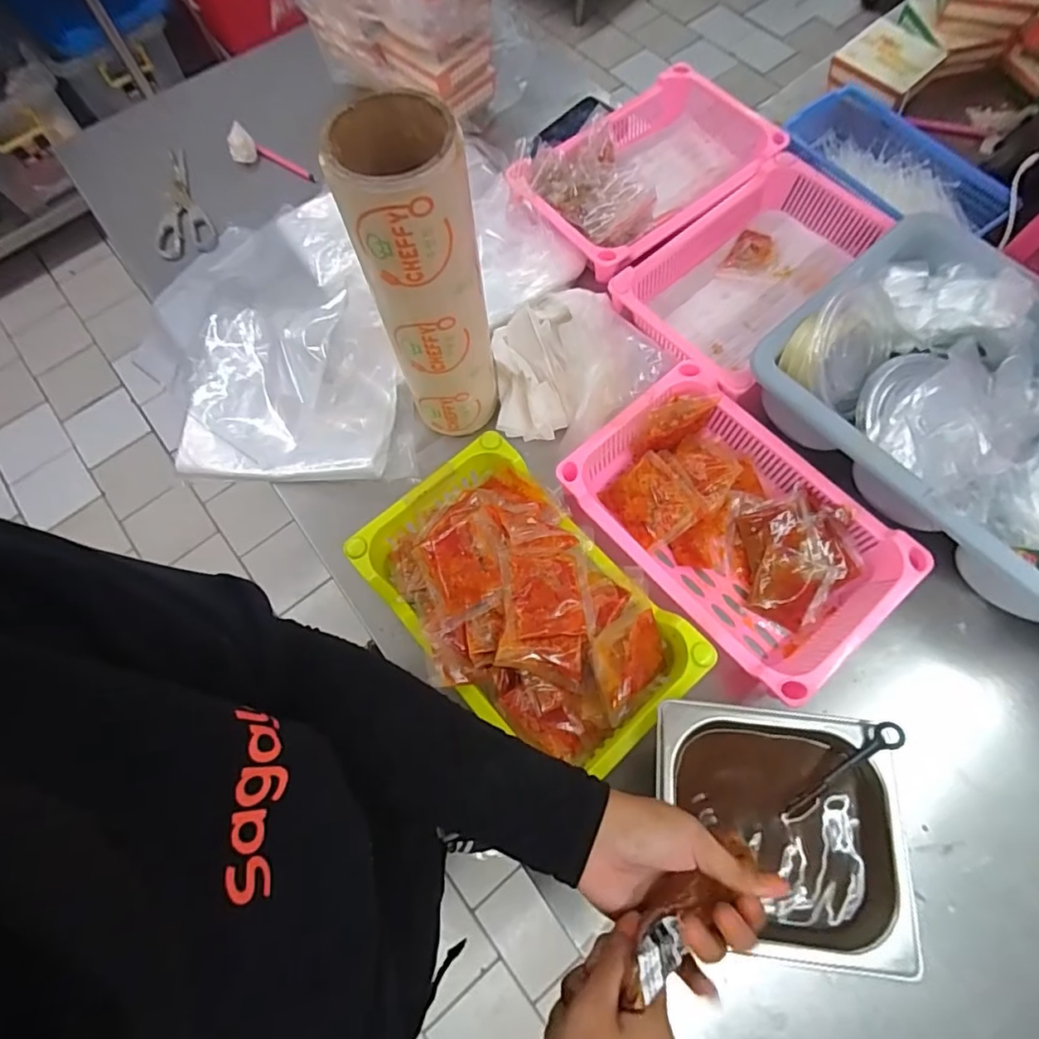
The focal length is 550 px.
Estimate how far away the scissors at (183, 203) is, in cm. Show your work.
Edges: (170, 152), (211, 249)
Physical span across the line of sight: about 14.1 cm
Span in the image = sqrt((211 - 170)^2 + (249 - 152)^2) = 105 px
Distance from the camera = focal length * physical span / span in the image = 550 * 14.1 / 105 = 73.9 cm
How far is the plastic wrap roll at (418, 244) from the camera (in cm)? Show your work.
Edges: (388, 91), (442, 435)
Physical span across the line of sight: about 29.9 cm
Span in the image = sqrt((442 - 388)^2 + (435 - 91)^2) = 348 px
Distance from the camera = focal length * physical span / span in the image = 550 * 29.9 / 348 = 47.3 cm
